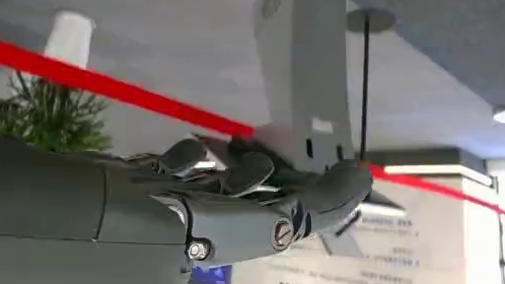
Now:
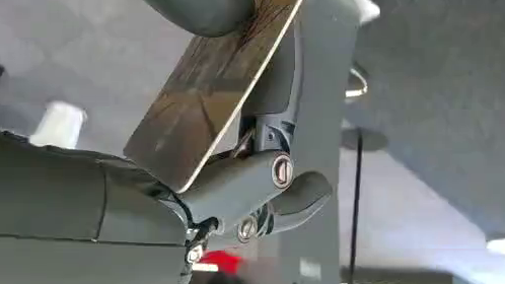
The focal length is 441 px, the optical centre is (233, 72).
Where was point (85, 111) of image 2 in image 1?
[94, 20]
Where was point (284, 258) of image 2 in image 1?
[297, 119]
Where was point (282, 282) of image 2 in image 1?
[297, 140]
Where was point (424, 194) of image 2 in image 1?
[432, 72]
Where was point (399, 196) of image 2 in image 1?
[407, 76]
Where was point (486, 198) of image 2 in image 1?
[493, 70]
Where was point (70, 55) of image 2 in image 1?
out of view
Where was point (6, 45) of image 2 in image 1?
out of view
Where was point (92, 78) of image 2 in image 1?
out of view
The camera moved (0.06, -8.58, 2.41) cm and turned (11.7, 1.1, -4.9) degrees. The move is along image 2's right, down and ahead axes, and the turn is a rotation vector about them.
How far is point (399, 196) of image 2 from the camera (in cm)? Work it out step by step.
Match in image 1: (407, 76)
Lens distortion: small
Without the rotation = (407, 76) rotated by (-11.7, -1.1, 4.9) degrees = (397, 182)
Parallax in y = 182 − 196 = -14 px
Pixels from centre = 182 − 72 = 110 px
Depth = (focal length × move down − pixels from centre × move ahead) / parallax = (441 × (-8.58) − 110 × 2.41) / (-14) = (-3783.78 − 265.1) / (-14) = -4048.88 / (-14) = 289.2 cm
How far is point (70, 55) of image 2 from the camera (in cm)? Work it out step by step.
Match in image 1: out of view, so can't triangulate
Depth ≈ 214.6 cm
